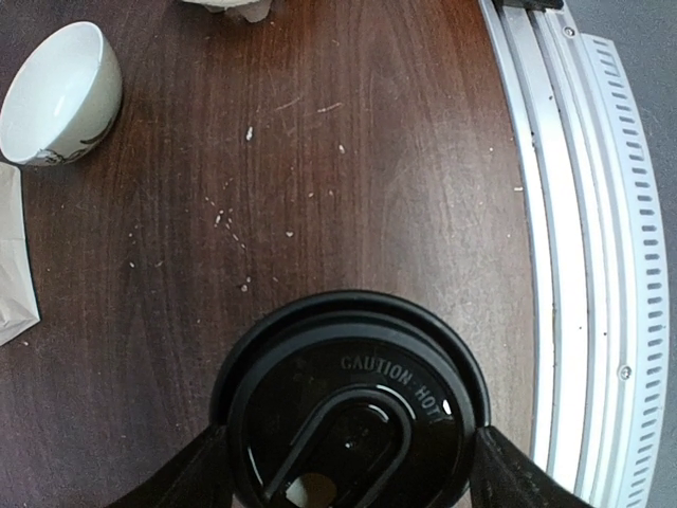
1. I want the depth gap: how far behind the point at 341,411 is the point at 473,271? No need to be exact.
roughly 5 inches
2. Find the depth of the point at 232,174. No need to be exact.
roughly 9 inches
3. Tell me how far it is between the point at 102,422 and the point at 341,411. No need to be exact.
roughly 10 inches
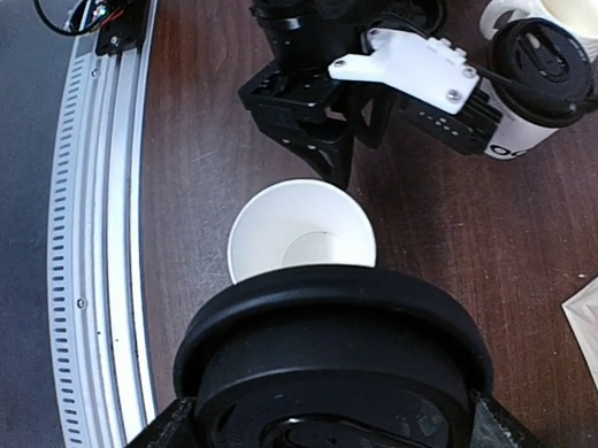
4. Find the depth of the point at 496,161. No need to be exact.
roughly 13 inches
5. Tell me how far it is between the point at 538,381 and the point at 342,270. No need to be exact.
roughly 12 inches
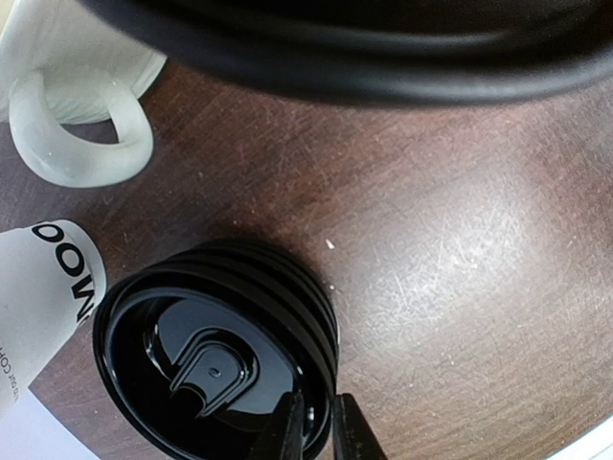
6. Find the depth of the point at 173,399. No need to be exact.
roughly 4 inches
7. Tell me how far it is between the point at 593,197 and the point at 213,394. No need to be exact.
roughly 8 inches
